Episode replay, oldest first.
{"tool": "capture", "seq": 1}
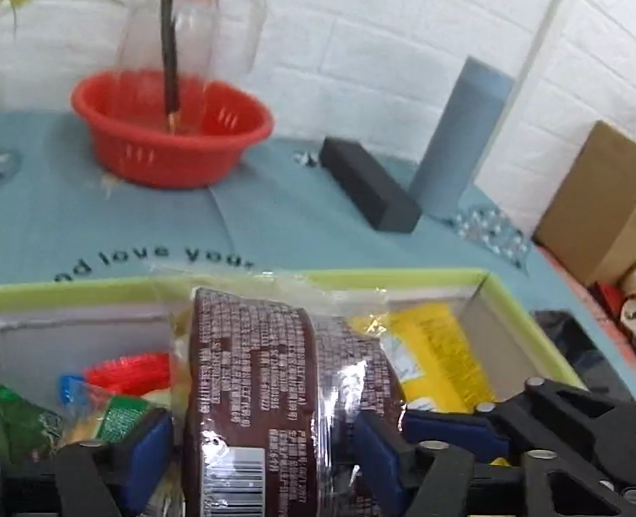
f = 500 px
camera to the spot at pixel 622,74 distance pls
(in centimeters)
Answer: Along the camera's viewing axis, the spot at pixel 622,74 is 69.0 cm out.
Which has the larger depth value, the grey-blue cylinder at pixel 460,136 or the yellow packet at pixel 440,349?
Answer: Out of the grey-blue cylinder at pixel 460,136 and the yellow packet at pixel 440,349, the one further from the camera is the grey-blue cylinder.
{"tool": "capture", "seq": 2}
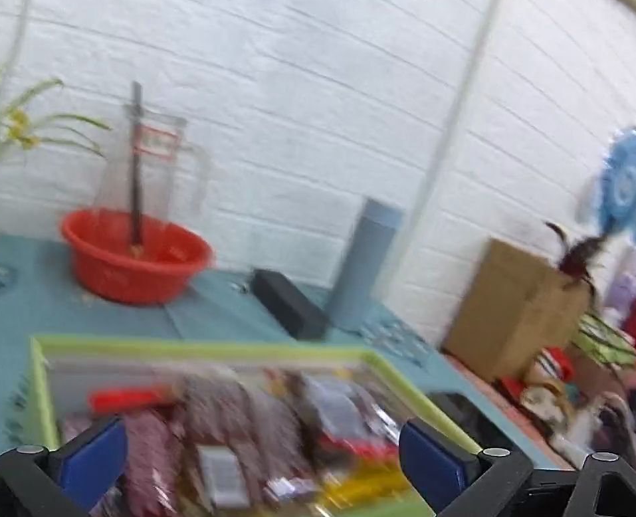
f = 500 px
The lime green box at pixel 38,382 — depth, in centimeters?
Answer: The z-distance from the camera to the lime green box at pixel 38,382 is 22.4 cm.
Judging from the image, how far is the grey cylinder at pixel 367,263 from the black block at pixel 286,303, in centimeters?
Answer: Between the grey cylinder at pixel 367,263 and the black block at pixel 286,303, the distance is 12.4 cm.
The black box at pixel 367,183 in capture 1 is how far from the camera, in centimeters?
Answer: The black box at pixel 367,183 in capture 1 is at a depth of 49.6 cm.
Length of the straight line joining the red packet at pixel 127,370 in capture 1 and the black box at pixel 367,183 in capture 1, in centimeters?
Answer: The black box at pixel 367,183 in capture 1 lies at a distance from the red packet at pixel 127,370 in capture 1 of about 36.1 cm.
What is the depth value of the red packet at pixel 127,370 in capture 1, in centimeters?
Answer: The red packet at pixel 127,370 in capture 1 lies at roughly 17.8 cm from the camera.
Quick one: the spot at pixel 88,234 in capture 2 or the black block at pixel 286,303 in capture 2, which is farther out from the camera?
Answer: Measured from the camera, the farther of the black block at pixel 286,303 in capture 2 and the spot at pixel 88,234 in capture 2 is the black block at pixel 286,303 in capture 2.
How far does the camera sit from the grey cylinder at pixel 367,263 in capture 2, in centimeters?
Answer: In camera coordinates, the grey cylinder at pixel 367,263 in capture 2 has a depth of 66.9 cm.
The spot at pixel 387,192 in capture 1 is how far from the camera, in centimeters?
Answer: Measured from the camera, the spot at pixel 387,192 in capture 1 is 49.2 cm away.
